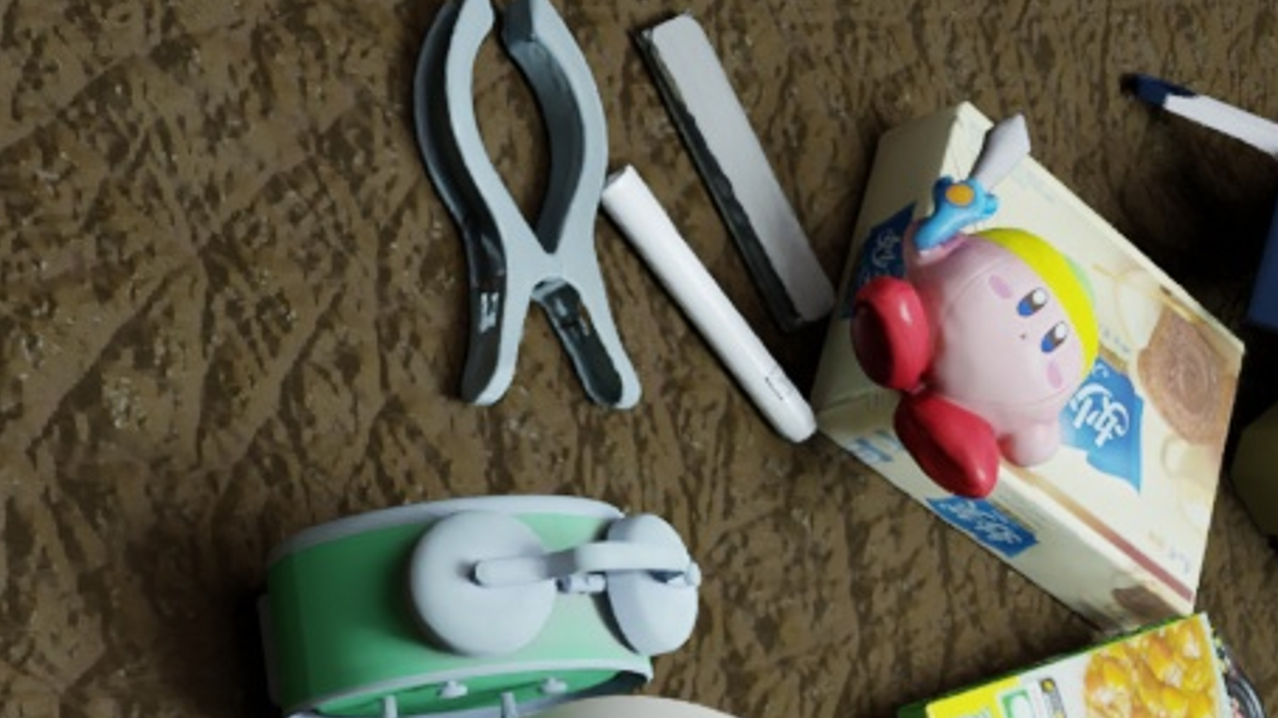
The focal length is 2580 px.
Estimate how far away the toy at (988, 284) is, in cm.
105.8
